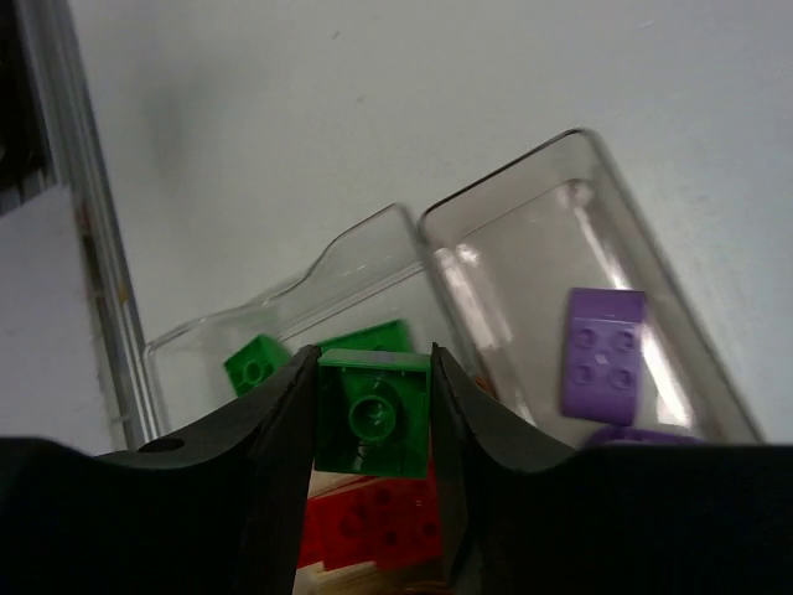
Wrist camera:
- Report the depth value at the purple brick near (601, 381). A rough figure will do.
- 8 inches
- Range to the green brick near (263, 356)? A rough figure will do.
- 11 inches
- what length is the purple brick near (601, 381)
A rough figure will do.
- 2 inches
